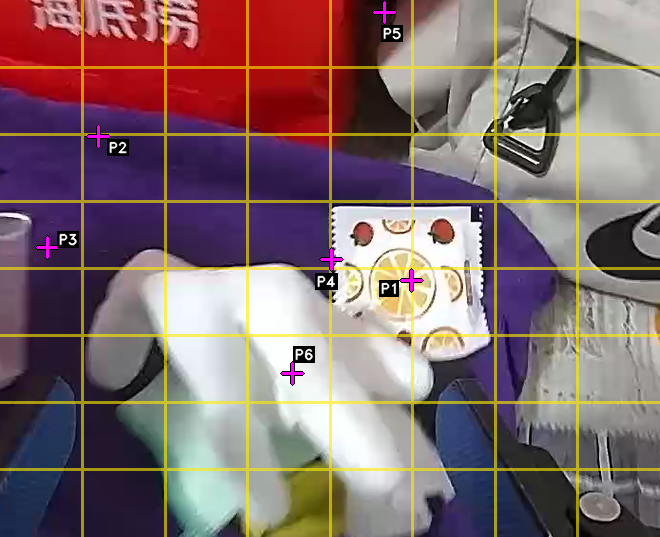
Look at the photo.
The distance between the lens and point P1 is 23.2 centimetres.
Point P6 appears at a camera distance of 16.1 centimetres.
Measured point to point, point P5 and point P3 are 20.9 centimetres apart.
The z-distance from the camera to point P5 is 28.3 centimetres.
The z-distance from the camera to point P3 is 26.3 centimetres.
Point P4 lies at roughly 27.4 centimetres from the camera.
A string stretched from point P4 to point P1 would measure 5.4 centimetres.
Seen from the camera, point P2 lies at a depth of 28.6 centimetres.
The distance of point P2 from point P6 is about 19.4 centimetres.
